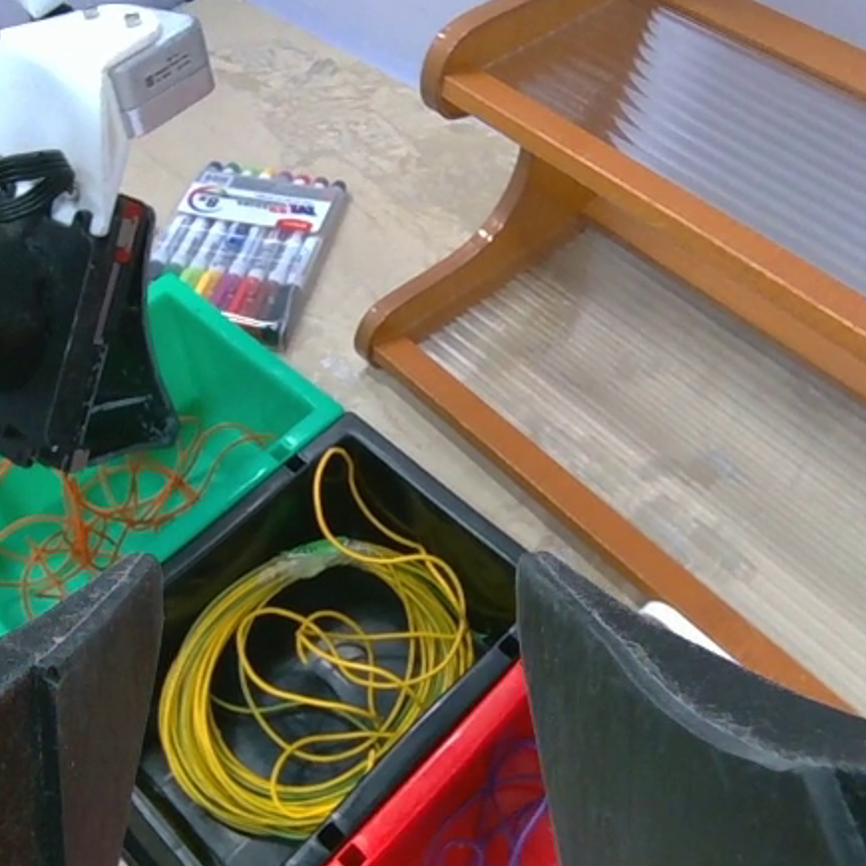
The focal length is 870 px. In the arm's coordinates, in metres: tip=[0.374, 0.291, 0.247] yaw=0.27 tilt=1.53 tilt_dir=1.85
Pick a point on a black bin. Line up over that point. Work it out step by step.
Black bin: at (423, 496)
Going straight down, the gripper lands at: (363, 814)
Gap right in the image ≈ 0.025 m
Gap up in the image ≈ 0.121 m
Image right, in the arm's axes = (cos(yaw), sin(yaw)) = (cos(0.27), sin(0.27)) = (0.964, 0.267)
Image up, in the arm's axes = (-sin(yaw), cos(yaw)) = (-0.267, 0.964)
Move = gap right × image right + gap up × image up = 0.025 × (0.964, 0.267) + 0.121 × (-0.267, 0.964) = (-0.008, 0.123) m
Goal = tip + move = (0.374, 0.291) + (-0.008, 0.123) = (0.366, 0.414) m
Length of the move = √((-0.008)² + 0.123²) = 0.123 m
Lined up before moving (within 0.02 m)? 0.123 ≥ 0.02, so no
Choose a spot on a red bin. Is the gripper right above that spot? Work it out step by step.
Red bin: at (423, 823)
Going straight down, the gripper lands at: (363, 814)
Gap right in the image ≈ 0.020 m
Gap up in the image ≈ 0.002 m
Image right, in the arm's axes = (cos(yaw), sin(yaw)) = (cos(0.27), sin(0.27)) = (0.964, 0.267)
Image up, in the arm's axes = (-sin(yaw), cos(yaw)) = (-0.267, 0.964)
Move = gap right × image right + gap up × image up = 0.020 × (0.964, 0.267) + 0.002 × (-0.267, 0.964) = (0.019, 0.007) m
Goal = tip + move = (0.374, 0.291) + (0.019, 0.007) = (0.393, 0.298) m
Length of the move = √(0.019² + 0.007²) = 0.02025 m
Lined up (within 0.02 m)? 0.02025 ≥ 0.02, so no
